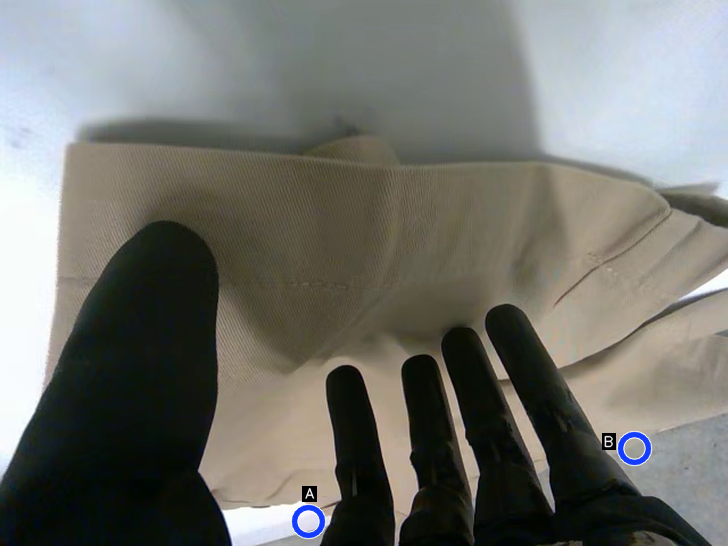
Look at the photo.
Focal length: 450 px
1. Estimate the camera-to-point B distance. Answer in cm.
61.8 centimeters
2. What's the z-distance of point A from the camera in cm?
74.8 centimeters
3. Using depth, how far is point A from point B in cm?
51.8 centimeters
